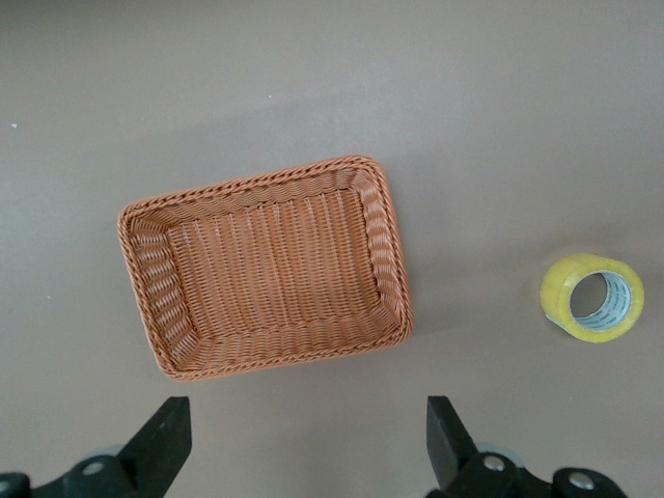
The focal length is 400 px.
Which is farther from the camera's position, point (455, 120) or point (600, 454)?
point (600, 454)

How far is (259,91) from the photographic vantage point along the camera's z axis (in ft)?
1.752

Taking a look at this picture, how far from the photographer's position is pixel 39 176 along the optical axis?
564 millimetres

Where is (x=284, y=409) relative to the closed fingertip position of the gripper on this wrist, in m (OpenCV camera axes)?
(-0.065, 0.171, 0.435)

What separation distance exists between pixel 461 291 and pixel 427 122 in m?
0.234

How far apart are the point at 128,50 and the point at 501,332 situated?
643 millimetres

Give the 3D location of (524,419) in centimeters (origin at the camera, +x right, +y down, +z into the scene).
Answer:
(27.8, 24.4, 58.7)

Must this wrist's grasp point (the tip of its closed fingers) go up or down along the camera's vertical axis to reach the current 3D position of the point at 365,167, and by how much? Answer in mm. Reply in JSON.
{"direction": "up", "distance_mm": 165}

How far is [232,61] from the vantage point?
0.530 metres

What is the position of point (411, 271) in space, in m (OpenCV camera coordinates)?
(0.106, 0.025, 0.561)

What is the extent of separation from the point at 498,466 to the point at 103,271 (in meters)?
0.611

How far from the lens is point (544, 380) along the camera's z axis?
577 mm

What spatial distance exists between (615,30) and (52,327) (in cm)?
87.6

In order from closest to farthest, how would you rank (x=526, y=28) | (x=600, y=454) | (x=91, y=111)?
(x=526, y=28), (x=91, y=111), (x=600, y=454)

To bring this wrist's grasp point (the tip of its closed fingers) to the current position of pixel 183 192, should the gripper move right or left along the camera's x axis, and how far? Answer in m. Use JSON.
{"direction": "left", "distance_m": 0.179}

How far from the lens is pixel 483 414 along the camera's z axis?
58.8cm

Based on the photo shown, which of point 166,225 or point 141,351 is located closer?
point 166,225

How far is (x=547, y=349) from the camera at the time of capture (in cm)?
57.1

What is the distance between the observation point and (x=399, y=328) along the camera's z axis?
51.4cm

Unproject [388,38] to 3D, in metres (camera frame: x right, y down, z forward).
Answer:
(0.069, -0.278, 0.517)

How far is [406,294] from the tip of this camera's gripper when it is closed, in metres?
0.358

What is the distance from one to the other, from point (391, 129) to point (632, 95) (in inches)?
12.27

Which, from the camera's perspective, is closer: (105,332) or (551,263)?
(551,263)

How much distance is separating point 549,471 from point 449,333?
265mm

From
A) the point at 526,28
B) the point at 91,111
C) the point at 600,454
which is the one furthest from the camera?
the point at 600,454

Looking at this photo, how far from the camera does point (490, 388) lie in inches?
22.90

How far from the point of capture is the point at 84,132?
0.552 m
